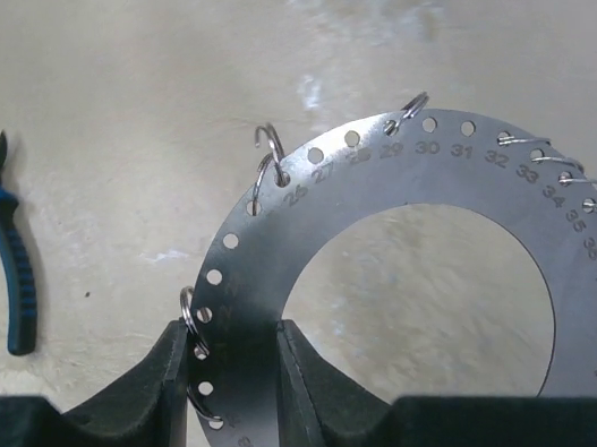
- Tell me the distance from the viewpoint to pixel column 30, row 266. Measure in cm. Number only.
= 29.2
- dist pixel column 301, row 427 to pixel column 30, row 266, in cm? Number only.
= 27.4
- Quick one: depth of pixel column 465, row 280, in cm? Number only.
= 28.3
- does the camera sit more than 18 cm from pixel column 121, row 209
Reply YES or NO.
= YES
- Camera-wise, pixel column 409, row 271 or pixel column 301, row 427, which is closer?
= pixel column 301, row 427
